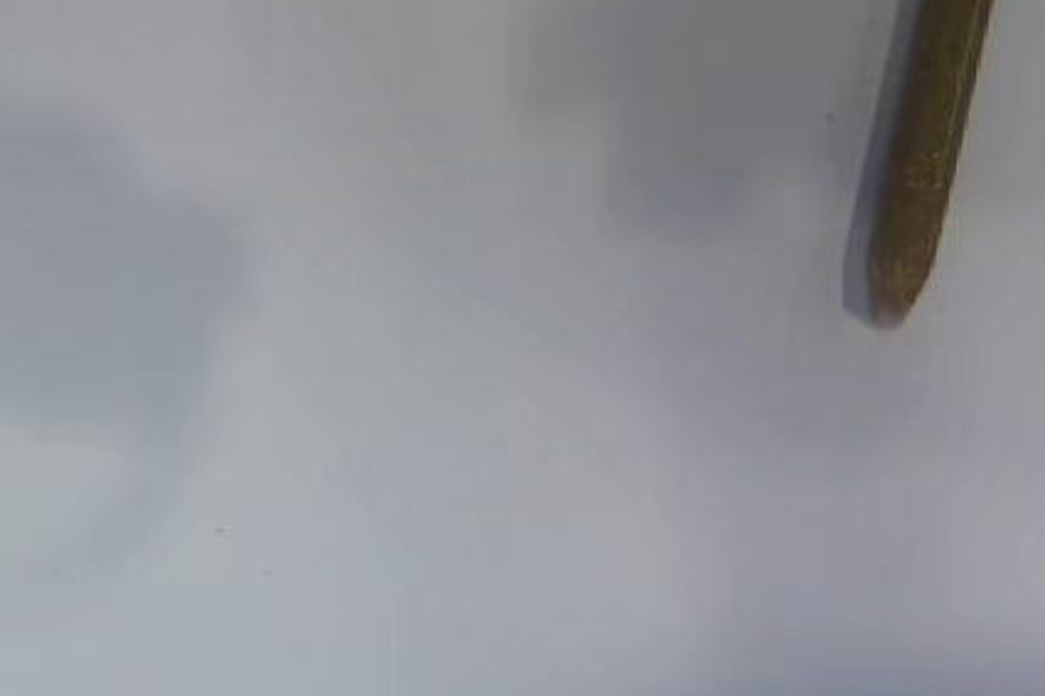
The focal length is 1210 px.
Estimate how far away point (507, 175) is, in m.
0.264
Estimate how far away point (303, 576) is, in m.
0.275
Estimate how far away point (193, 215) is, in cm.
25.7
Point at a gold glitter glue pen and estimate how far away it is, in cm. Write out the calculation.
Pixel: (928, 138)
Edge pixels: (893, 129), (960, 143)
Span in the image = √((960 − 893)² + (143 − 129)²) = 68 px
Physical span ≈ 1.4 cm
Depth = focal length × physical span / span in the image = 1210 × 1.4 / 68 = 24.9 cm
